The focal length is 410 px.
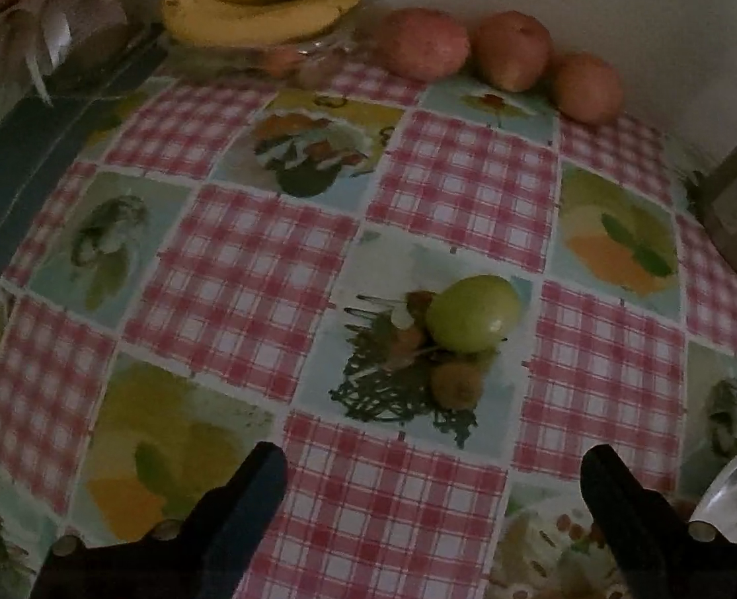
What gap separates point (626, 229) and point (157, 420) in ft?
1.14

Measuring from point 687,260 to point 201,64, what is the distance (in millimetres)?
462

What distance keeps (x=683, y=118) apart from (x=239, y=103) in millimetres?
445

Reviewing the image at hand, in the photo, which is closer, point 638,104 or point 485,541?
point 485,541

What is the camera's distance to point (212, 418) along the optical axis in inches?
8.16

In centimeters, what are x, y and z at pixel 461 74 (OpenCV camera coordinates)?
(8.1, -21.9, 34.1)

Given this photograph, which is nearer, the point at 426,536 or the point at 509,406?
the point at 426,536

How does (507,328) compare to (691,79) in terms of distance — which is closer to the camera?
(507,328)

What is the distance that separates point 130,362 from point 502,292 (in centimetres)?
22.2

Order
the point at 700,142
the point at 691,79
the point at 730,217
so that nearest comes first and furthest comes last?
1. the point at 730,217
2. the point at 691,79
3. the point at 700,142

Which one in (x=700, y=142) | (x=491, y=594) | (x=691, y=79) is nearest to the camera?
(x=491, y=594)

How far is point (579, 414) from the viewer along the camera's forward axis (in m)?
0.21

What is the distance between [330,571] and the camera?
0.17m

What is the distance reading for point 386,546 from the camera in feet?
0.59

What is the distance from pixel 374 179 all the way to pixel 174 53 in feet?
0.79

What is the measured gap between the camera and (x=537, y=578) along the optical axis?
16.9 centimetres

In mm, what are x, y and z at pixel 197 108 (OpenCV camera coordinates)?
(-157, -169, 311)

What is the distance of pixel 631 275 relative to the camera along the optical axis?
9.74 inches

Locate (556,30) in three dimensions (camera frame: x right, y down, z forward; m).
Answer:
(0.169, -0.268, 0.300)

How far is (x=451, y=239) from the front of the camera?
255mm

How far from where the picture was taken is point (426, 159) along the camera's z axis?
0.928ft

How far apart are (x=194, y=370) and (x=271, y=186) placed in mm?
133

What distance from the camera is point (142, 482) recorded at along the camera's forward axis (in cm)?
19.0
